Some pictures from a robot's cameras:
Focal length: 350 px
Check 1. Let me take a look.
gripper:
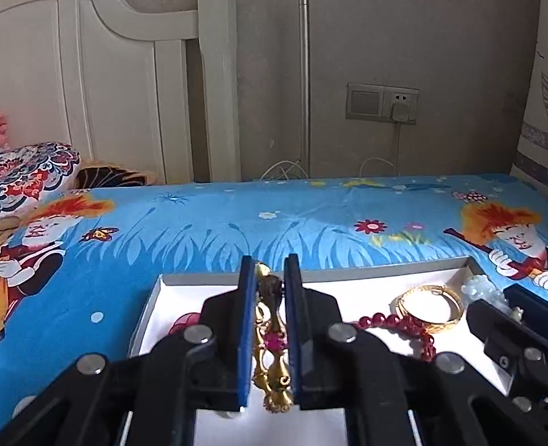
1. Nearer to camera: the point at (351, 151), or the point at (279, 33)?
The point at (279, 33) is nearer.
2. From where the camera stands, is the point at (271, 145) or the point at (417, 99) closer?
Should be the point at (417, 99).
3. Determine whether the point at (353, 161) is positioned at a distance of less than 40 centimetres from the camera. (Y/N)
N
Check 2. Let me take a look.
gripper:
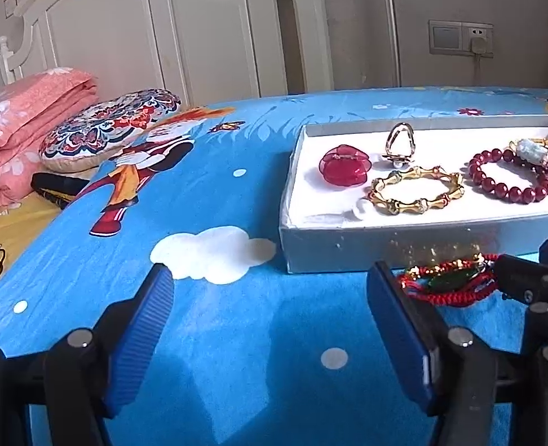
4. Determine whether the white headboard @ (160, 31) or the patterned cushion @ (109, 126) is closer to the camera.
The patterned cushion is the nearer one.
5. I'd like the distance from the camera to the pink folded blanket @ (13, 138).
Approximately 77 centimetres.
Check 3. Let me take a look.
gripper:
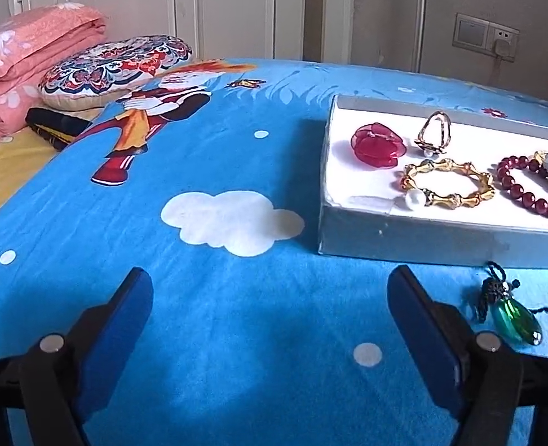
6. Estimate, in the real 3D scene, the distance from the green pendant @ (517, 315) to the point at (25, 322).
About 25 centimetres.
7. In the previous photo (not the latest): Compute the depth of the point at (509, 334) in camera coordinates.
Depth: 14 centimetres.
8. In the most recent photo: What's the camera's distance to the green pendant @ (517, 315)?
The camera is 14 centimetres from the green pendant @ (517, 315).
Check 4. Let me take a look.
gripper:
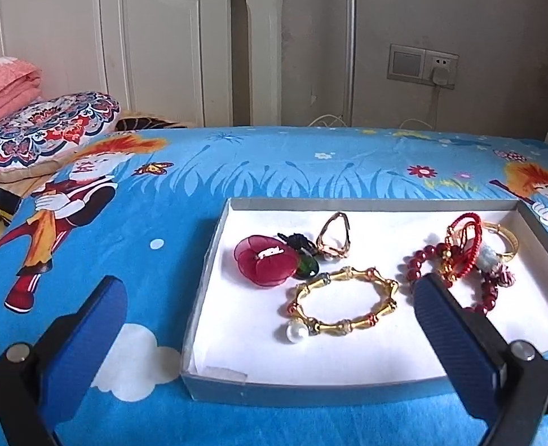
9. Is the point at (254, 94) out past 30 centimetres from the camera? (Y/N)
Y
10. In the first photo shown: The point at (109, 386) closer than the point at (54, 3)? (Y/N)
Y
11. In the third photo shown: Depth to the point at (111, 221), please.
Looks like 21 centimetres.
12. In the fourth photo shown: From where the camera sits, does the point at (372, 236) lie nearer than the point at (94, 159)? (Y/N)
Y
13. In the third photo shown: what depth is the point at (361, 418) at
Its depth is about 12 centimetres.
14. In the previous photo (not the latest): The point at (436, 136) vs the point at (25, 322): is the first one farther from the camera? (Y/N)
Y
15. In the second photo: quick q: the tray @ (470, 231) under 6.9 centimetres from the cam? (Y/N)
N
